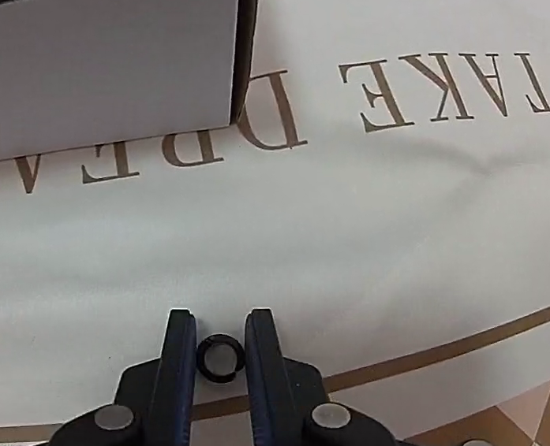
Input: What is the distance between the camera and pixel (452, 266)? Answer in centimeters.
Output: about 14.7 centimetres
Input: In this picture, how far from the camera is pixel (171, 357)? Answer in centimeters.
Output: about 10.1 centimetres
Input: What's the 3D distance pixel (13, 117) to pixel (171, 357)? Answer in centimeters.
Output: about 7.7 centimetres
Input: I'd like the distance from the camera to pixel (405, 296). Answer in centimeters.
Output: about 14.3 centimetres
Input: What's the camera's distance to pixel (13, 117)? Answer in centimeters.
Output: about 11.6 centimetres
